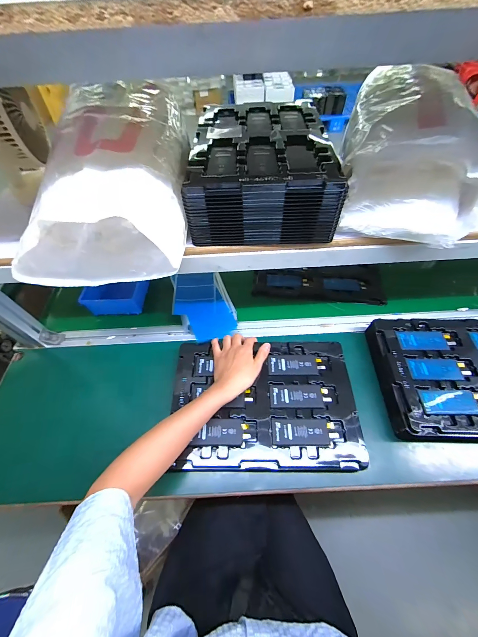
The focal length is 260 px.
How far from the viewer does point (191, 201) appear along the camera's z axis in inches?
14.66

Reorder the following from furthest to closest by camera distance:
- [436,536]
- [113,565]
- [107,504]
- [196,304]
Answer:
[436,536] > [196,304] > [107,504] > [113,565]

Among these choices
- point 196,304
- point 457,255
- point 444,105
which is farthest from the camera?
point 196,304

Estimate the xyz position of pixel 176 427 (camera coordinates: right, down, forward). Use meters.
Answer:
(-0.096, 0.167, 0.393)

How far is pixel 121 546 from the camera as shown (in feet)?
0.925

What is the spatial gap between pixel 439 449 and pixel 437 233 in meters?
0.361

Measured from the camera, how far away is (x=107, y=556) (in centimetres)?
26.1

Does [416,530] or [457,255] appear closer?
[457,255]

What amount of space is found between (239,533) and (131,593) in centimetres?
26.2

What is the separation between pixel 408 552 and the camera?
78.6 centimetres

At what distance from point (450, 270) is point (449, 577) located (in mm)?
849

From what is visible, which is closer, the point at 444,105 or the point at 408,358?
the point at 444,105

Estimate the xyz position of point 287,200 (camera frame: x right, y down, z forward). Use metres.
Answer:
(0.069, -0.169, 0.366)

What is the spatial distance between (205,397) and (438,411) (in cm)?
40.1

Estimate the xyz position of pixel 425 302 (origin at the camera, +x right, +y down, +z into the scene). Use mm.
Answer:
(474, -40, 652)

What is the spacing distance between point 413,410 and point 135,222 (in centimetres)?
52.3

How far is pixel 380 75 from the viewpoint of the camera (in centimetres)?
47.9

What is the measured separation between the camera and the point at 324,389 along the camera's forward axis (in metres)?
0.484

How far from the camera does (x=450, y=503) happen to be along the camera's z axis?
70.8 centimetres

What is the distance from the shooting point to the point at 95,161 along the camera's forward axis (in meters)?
0.323

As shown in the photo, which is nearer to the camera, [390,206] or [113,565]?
[113,565]

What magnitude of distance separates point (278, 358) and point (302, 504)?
749mm

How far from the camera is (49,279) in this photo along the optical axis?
37.3 centimetres
